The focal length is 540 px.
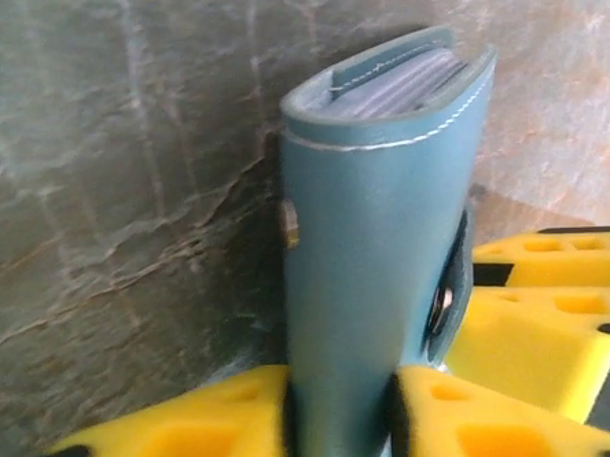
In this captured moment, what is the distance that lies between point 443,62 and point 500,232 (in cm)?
12.6

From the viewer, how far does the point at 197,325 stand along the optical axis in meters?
0.095

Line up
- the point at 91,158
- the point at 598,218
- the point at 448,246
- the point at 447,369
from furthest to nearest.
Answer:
the point at 598,218, the point at 447,369, the point at 448,246, the point at 91,158

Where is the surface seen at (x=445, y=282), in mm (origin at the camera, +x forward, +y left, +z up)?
(105, -27, -10)

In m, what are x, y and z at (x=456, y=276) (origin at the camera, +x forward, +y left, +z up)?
(0.106, -0.030, -0.009)

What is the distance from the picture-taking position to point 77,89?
6.5 centimetres

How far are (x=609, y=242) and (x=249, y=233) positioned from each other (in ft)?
0.342

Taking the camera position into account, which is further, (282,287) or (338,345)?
(282,287)

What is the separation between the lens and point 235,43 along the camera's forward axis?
0.081 m

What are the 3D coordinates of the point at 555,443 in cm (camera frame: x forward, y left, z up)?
(6.5, -3.0, -2.6)

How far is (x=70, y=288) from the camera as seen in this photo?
0.074 metres

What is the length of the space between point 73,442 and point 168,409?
0.48 inches

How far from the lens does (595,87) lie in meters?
0.268

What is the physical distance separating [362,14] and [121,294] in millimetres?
67

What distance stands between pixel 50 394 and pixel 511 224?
19.1 cm

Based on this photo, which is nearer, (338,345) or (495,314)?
(338,345)

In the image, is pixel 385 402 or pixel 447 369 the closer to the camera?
pixel 385 402

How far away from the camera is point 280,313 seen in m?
0.113

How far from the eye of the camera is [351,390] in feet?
0.268

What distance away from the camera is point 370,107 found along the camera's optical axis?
0.084 meters

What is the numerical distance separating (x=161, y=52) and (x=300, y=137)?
0.024m

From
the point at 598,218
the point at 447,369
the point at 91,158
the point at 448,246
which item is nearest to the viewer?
the point at 91,158

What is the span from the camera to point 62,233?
0.070 meters
